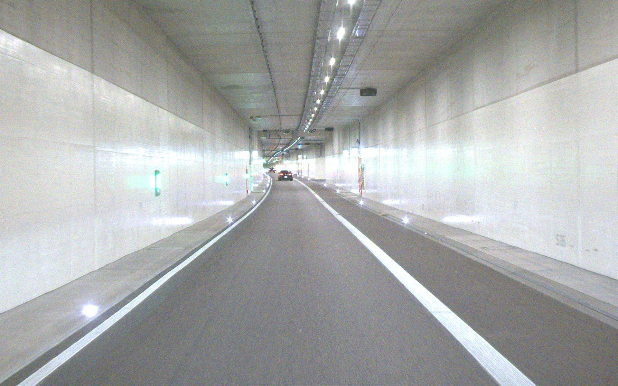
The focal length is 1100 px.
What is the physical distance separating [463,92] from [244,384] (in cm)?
2297

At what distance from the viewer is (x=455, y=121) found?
3180cm

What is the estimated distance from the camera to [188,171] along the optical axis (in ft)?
95.4

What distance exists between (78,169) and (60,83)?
4.93ft

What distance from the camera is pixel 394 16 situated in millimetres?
24375

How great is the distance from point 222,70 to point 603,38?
20747 millimetres

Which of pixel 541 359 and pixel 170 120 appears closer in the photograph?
pixel 541 359

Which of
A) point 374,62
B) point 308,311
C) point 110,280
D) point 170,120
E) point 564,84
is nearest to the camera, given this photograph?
point 308,311

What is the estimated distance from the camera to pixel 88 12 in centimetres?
1599

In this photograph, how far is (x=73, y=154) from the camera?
48.7 feet

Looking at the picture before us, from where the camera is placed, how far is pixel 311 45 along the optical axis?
29447 millimetres

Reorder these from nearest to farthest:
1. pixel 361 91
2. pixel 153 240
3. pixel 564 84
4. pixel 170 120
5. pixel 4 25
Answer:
1. pixel 4 25
2. pixel 564 84
3. pixel 153 240
4. pixel 170 120
5. pixel 361 91

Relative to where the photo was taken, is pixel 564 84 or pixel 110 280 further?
pixel 564 84

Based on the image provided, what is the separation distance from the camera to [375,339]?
1050 cm

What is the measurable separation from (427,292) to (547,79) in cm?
671

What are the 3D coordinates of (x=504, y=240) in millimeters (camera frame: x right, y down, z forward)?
(4382, 1122, 24405)

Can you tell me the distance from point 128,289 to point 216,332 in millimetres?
3949

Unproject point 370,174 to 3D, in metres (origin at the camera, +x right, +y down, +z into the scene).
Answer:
(4.00, -0.92, 69.05)

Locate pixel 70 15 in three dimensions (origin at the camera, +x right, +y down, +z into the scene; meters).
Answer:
(-3.19, -2.33, 14.87)

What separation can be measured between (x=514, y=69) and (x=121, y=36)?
27.9ft

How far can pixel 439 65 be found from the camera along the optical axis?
116 feet

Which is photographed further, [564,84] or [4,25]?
[564,84]

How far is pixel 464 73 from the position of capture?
3013 centimetres
